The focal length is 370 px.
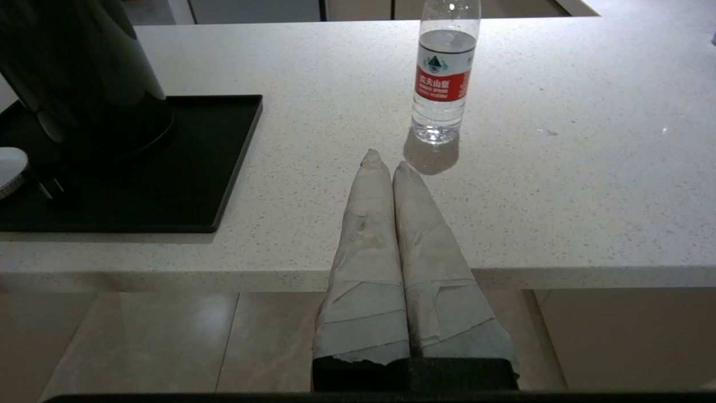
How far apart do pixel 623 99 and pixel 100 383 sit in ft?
4.645

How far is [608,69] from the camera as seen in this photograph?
23.04 inches

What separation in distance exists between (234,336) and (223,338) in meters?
0.036

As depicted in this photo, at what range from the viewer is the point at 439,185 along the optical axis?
0.408 m

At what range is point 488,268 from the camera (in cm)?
33.7

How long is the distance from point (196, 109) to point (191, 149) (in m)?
0.094

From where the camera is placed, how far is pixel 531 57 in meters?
0.618

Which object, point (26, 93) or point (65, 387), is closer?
point (26, 93)

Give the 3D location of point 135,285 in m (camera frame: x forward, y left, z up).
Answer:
(0.351, 0.210, -0.080)

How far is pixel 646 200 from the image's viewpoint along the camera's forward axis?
0.389m

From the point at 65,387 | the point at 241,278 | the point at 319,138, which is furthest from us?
the point at 65,387

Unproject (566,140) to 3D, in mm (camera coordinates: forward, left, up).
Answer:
(460, -262, 76)

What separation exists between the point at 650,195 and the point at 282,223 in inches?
15.50

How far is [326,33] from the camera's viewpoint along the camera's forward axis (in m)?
0.709

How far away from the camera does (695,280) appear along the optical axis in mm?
346

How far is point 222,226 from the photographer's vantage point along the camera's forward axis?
0.374 metres

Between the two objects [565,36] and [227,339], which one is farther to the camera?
[227,339]

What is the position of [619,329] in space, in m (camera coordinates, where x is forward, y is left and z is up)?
(0.799, -0.573, -0.281)

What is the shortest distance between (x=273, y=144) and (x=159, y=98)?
5.79 inches

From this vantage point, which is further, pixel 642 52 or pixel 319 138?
pixel 642 52

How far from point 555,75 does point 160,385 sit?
1236 millimetres

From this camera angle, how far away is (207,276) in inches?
13.43

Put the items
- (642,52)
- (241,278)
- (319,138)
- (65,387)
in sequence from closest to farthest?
(241,278) < (319,138) < (642,52) < (65,387)
